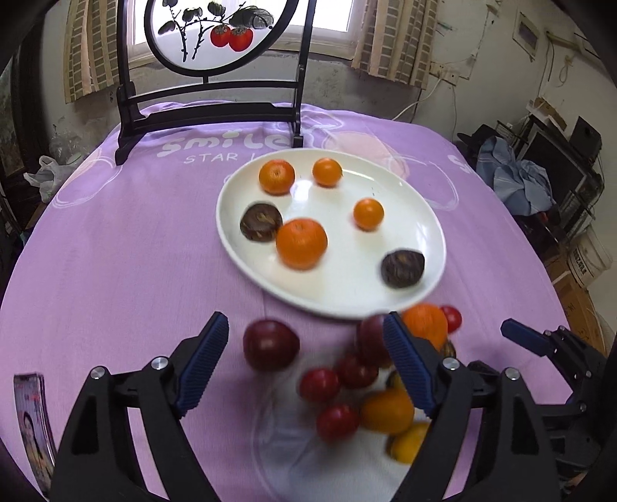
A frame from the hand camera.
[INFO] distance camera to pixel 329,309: 16.7cm
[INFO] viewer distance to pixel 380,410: 13.0cm
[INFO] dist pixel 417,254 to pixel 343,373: 13.5cm
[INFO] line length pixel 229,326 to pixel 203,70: 40.8cm
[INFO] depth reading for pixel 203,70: 29.1cm
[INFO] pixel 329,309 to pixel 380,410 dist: 8.4cm
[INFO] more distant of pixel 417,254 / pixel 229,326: Pixel 417,254
